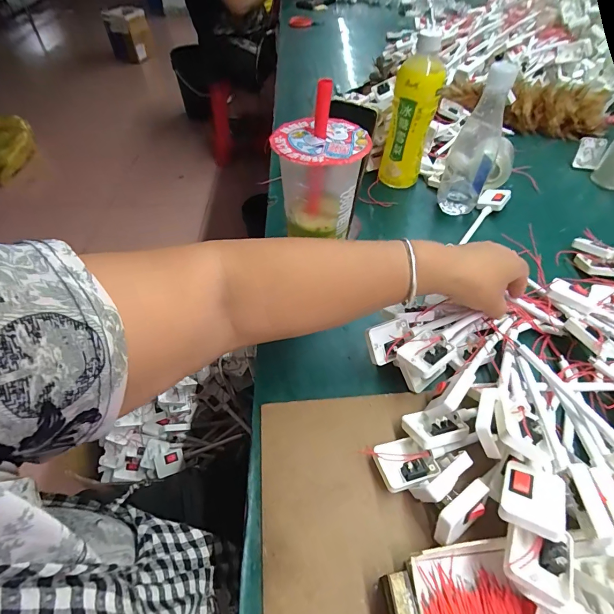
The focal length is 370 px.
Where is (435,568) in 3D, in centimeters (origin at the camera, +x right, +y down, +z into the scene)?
(9.5, 19.3, 27.0)

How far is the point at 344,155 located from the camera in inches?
12.44

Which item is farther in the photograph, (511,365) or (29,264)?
(511,365)

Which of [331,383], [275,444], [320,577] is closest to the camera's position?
[320,577]

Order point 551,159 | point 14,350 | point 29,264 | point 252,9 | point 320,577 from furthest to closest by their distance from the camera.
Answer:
point 252,9
point 551,159
point 320,577
point 29,264
point 14,350

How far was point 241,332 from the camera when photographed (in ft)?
0.906

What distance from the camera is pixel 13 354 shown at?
0.147 meters

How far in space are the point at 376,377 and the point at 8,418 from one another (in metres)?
0.311

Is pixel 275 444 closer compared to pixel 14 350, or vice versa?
pixel 14 350

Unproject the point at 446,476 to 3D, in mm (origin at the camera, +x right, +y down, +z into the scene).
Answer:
(107, 130, 282)

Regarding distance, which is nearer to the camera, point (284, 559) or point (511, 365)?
point (284, 559)

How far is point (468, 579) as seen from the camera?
26.9 cm

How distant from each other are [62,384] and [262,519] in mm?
203

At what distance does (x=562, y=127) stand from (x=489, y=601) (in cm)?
78.2

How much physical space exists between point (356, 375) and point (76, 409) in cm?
26.6

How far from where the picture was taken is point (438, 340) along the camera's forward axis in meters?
0.354

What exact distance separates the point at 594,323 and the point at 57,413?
47.0cm

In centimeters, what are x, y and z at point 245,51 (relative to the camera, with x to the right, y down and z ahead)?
(-33.7, -140.1, 201.0)

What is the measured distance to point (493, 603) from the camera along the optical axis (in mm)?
256

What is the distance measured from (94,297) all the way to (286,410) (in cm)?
22.3

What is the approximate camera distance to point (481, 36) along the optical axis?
2.636 ft

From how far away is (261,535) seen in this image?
289 millimetres

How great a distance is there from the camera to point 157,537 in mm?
315
